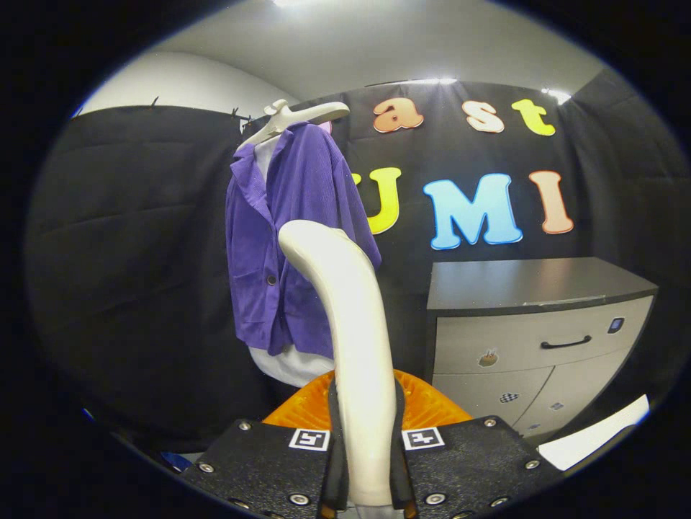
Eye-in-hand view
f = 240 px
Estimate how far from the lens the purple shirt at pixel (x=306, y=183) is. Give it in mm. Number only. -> 433
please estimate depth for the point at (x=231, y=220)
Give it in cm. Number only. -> 56.0
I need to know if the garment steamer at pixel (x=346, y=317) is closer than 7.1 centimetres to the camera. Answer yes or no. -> No.
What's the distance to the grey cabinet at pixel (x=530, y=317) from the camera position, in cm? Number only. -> 26.9
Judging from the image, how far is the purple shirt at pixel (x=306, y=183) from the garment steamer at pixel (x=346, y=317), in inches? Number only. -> 15.2
